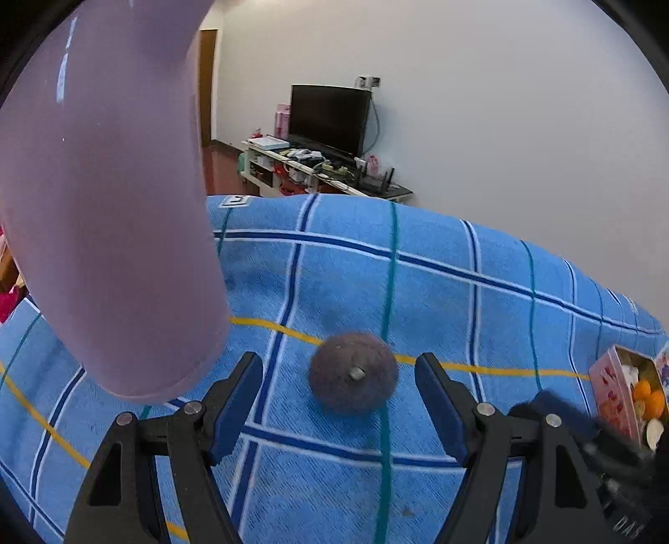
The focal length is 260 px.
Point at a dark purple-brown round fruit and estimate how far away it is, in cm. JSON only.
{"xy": [354, 373], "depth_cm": 10.8}
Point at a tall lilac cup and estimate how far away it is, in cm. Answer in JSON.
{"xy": [128, 210], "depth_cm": 7.1}
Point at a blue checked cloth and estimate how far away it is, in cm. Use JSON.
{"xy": [479, 297], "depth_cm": 19.9}
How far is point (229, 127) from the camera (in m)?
2.828
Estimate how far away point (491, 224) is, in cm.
113.6
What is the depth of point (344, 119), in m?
1.359
